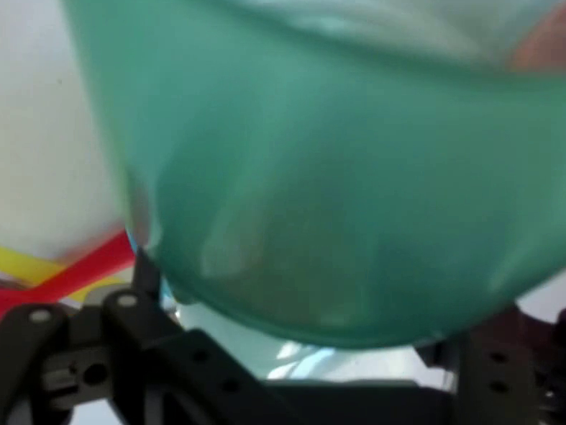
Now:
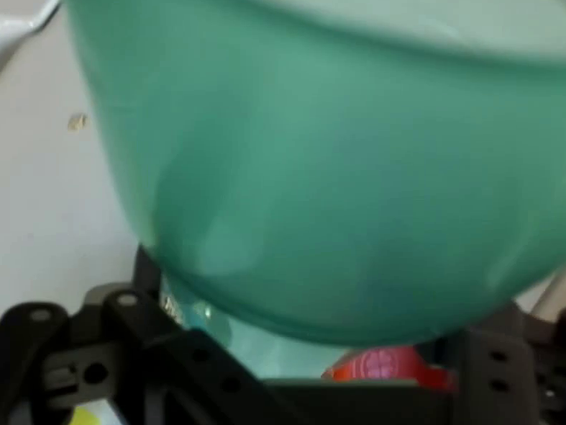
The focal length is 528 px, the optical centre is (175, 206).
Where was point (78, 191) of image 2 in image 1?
out of view
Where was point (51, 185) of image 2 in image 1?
out of view
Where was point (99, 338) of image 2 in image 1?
on the gripper
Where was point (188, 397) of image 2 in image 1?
on the gripper
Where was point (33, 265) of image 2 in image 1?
out of view
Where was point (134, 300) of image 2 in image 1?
on the gripper
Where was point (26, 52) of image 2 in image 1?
out of view
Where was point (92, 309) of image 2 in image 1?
on the gripper
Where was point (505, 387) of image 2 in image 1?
on the gripper
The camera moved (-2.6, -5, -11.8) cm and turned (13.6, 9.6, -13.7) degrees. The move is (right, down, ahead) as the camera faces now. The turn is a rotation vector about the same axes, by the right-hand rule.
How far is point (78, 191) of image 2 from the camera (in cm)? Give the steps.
Match in image 1: out of view, so can't triangulate
Depth ≈ 36.3 cm
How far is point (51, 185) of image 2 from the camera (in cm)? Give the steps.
Match in image 1: out of view, so can't triangulate
Depth ≈ 36.0 cm
